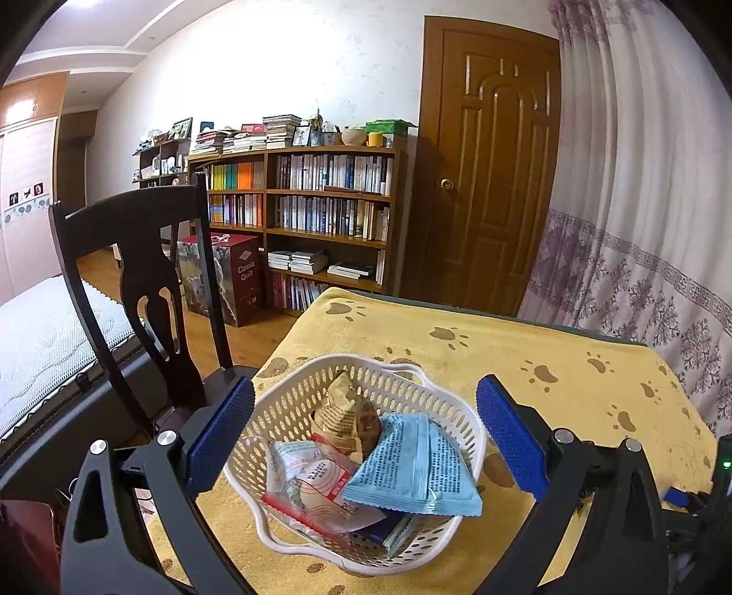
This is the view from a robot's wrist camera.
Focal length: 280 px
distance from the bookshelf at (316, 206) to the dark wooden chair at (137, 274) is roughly 4.2 ft
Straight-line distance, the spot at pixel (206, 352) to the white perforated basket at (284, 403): 5.0 ft.
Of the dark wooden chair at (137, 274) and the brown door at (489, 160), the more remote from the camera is the brown door.
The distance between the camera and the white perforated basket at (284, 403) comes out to 0.7 ft.
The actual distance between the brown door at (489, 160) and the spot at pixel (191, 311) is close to 7.3 ft.
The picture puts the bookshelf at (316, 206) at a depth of 5.3 ft.
